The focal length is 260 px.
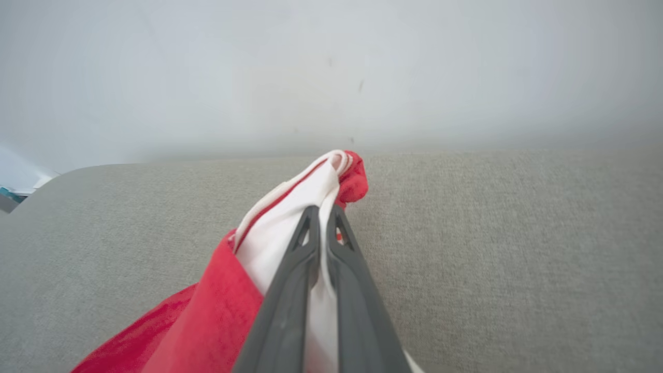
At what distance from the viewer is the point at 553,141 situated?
305 millimetres

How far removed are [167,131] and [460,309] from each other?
48.5 centimetres

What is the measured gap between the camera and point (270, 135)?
0.39m

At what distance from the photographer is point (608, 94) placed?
251 mm

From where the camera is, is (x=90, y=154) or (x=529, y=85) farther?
(x=90, y=154)

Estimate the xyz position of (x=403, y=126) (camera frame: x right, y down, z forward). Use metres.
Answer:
(0.096, -0.078, 0.334)

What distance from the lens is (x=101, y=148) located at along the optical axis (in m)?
0.51

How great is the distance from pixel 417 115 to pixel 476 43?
0.316 ft

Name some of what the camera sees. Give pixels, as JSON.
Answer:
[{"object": "white cloth", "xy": [290, 227]}]

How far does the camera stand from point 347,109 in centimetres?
33.3

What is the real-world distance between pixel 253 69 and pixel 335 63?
107mm

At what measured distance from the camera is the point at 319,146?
1.280 feet

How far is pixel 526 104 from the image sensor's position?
280 mm

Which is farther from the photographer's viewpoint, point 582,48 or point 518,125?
point 518,125

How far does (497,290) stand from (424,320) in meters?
0.05

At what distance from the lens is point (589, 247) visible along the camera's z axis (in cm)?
17.2

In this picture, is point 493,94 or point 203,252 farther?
point 493,94

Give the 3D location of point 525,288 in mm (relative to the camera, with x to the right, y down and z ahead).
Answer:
(128, 67, 162)
